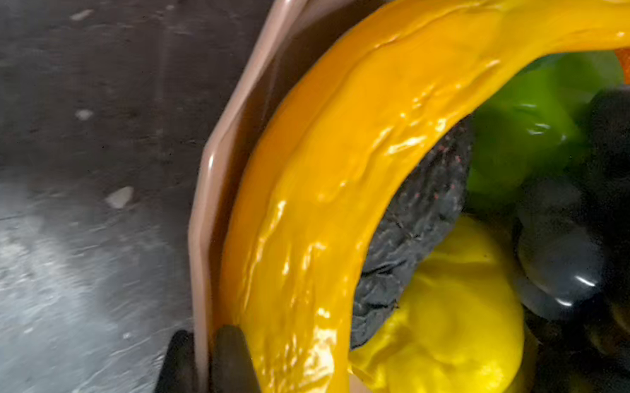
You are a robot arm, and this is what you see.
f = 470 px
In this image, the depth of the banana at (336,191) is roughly 95 millimeters.
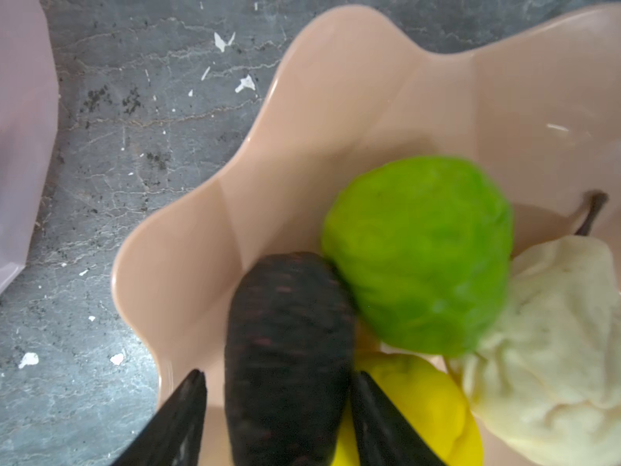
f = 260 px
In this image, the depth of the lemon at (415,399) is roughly 104 millimeters.
